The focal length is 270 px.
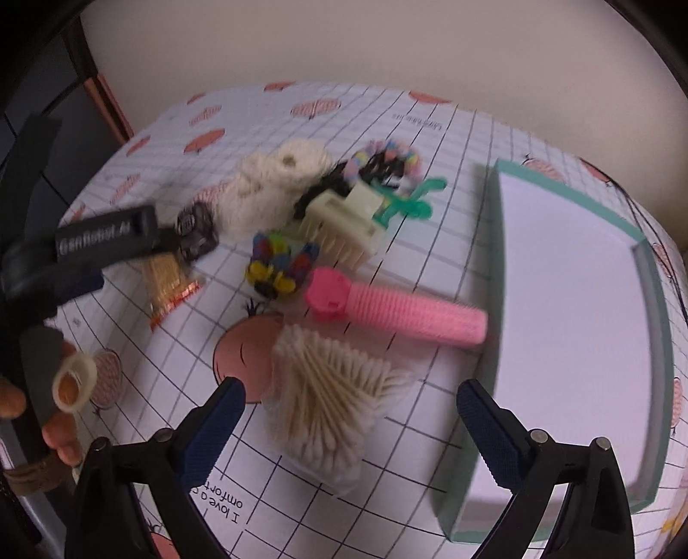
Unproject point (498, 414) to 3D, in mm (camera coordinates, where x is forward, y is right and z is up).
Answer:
(75, 52, -39)

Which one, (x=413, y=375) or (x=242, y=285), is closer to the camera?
(x=413, y=375)

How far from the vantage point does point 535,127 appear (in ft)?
0.882

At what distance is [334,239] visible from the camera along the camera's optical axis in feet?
0.538

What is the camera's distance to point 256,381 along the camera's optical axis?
6.23 inches

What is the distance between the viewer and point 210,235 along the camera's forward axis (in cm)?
19.5

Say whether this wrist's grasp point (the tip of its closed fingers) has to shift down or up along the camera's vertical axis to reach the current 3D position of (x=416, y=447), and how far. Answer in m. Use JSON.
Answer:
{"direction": "down", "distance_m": 0.048}

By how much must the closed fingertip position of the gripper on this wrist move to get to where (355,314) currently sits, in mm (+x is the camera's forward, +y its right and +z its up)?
(19, 3, 30)

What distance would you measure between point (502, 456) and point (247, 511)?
6.01 inches

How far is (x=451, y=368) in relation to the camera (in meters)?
0.152

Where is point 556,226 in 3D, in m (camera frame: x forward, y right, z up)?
(0.188, 0.200, 0.073)

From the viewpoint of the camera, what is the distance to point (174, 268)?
0.578 feet

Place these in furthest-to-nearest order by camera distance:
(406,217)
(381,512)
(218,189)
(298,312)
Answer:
(218,189), (406,217), (298,312), (381,512)

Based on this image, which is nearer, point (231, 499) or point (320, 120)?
point (231, 499)

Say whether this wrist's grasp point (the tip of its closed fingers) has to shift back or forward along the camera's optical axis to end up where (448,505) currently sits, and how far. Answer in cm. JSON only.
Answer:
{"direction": "back", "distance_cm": 2.2}

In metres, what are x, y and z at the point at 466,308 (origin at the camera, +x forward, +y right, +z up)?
(0.143, 0.069, -0.003)

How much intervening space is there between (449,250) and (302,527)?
21.7 centimetres

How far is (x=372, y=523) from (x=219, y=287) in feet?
0.647

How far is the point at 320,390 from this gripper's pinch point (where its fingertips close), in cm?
1.7

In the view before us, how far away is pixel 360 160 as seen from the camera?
0.188 m

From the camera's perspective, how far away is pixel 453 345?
15.7 cm

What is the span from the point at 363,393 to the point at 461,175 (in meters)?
0.222

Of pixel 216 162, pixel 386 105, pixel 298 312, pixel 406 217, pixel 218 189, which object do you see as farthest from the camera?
pixel 386 105

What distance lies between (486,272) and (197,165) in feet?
1.173

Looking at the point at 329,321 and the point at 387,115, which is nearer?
the point at 329,321

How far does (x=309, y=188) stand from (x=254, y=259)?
0.244 ft

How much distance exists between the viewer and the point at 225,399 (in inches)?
3.44
